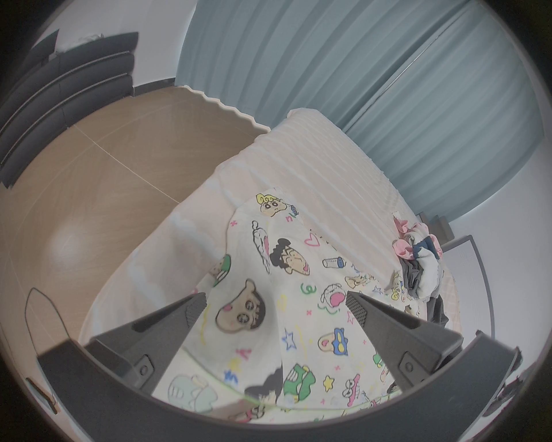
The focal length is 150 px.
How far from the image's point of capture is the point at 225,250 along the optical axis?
167 mm

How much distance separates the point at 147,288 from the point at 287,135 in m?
0.46

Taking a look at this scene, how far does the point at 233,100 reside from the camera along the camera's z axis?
3.578ft

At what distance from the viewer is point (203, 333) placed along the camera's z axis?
10.4 centimetres

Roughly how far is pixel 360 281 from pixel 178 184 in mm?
775

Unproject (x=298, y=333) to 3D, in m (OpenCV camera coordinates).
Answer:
(0.028, 0.136, 0.153)

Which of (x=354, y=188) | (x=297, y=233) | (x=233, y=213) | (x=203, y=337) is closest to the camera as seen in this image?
(x=203, y=337)

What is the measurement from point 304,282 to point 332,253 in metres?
0.08

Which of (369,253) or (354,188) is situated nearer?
(369,253)

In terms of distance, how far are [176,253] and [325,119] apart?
0.98 meters

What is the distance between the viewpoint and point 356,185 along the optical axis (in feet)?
1.51

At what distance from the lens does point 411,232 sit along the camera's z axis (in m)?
0.47

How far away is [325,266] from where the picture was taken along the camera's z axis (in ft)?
0.74

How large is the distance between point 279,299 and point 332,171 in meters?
0.38

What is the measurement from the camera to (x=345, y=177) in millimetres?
439

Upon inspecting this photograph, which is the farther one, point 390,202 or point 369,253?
point 390,202

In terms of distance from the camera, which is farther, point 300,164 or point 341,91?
point 341,91

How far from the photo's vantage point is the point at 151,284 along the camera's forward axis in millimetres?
112

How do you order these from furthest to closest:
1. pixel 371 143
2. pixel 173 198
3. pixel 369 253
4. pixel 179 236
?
pixel 371 143 > pixel 173 198 > pixel 369 253 > pixel 179 236

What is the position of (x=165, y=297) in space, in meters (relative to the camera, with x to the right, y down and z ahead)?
(-0.105, 0.072, 0.112)

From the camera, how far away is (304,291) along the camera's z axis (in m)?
0.19

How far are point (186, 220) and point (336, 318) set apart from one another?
24.7 centimetres

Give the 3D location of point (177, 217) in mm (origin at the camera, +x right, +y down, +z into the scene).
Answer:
(-124, -5, 169)
